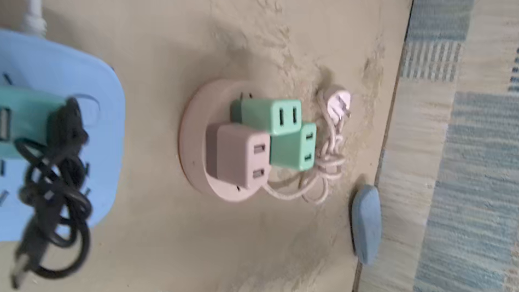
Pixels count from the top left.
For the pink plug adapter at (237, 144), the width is 0.054 m.
